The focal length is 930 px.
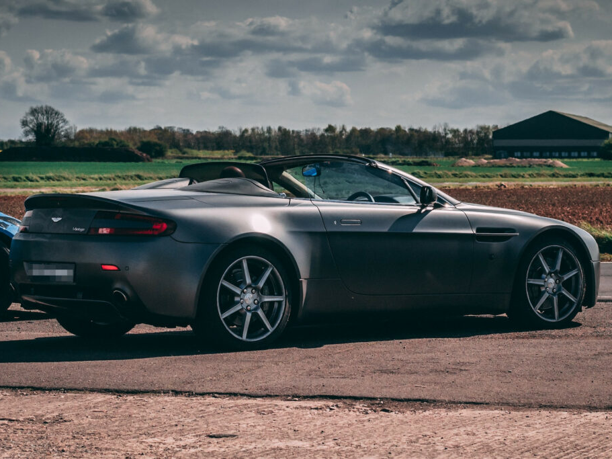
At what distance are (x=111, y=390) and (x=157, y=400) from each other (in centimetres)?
40

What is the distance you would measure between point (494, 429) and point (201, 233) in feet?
8.73

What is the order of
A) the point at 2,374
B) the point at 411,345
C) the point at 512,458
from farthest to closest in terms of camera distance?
1. the point at 411,345
2. the point at 2,374
3. the point at 512,458

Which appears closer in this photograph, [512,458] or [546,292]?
[512,458]

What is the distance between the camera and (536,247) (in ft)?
25.6

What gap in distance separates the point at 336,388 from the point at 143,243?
173cm

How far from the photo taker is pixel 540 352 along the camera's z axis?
668cm

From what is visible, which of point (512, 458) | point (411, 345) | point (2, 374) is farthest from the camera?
point (411, 345)

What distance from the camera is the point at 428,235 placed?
24.2ft

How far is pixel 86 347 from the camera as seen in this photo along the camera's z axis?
275 inches

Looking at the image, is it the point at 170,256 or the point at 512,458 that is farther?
the point at 170,256

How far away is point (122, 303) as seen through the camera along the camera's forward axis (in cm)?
626

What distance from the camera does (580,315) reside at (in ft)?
28.4

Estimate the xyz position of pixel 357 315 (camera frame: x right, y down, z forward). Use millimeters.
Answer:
(392, 660, 7122)

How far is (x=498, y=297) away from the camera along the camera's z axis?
7.62 metres

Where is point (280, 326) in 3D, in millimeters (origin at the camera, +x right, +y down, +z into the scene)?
(-185, 702, 6736)

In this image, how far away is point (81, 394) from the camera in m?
5.37

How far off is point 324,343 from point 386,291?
622 mm

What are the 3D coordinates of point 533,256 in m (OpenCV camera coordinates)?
(1.91, 0.22, 7.75)

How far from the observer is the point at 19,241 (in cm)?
680

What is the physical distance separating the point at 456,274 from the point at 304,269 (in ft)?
4.51

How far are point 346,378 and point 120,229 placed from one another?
1863mm
